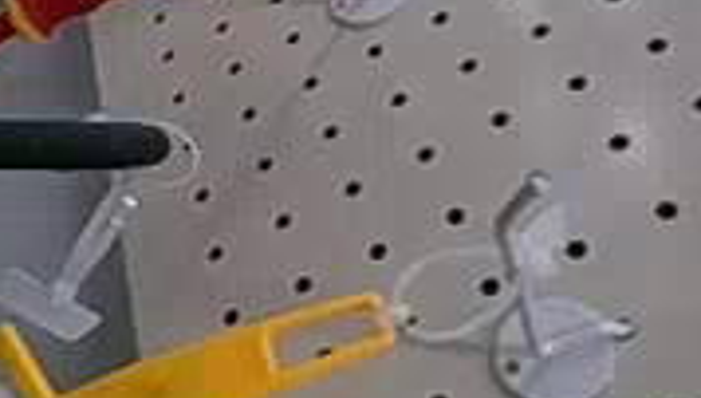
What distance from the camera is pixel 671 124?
0.953ft

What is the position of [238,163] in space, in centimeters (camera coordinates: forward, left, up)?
(34.3, 4.6, 1.5)

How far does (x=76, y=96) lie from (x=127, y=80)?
66 mm

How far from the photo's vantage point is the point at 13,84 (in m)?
0.469

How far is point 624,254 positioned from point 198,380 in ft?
0.451

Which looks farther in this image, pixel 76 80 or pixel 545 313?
pixel 76 80

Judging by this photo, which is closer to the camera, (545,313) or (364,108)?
(545,313)

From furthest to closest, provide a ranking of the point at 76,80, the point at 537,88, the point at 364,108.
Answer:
1. the point at 76,80
2. the point at 364,108
3. the point at 537,88

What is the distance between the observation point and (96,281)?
37.3 centimetres

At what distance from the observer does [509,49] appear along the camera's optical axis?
32.7cm

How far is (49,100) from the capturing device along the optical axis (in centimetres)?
45.2

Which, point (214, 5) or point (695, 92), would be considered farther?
point (214, 5)

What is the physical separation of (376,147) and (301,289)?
61 mm

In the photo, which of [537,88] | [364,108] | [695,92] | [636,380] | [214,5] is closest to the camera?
[636,380]

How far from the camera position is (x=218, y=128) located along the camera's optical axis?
0.357 meters

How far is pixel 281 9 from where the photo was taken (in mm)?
380

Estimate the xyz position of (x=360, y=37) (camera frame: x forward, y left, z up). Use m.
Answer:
(0.355, -0.003, 0.067)

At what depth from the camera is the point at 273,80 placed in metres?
0.359

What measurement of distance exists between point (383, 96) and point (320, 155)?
1.33 inches

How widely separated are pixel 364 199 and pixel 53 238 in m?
0.171

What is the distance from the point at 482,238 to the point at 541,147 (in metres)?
0.038

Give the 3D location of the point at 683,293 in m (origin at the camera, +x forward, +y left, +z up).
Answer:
(0.262, -0.094, -0.027)

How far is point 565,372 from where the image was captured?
25.9 cm
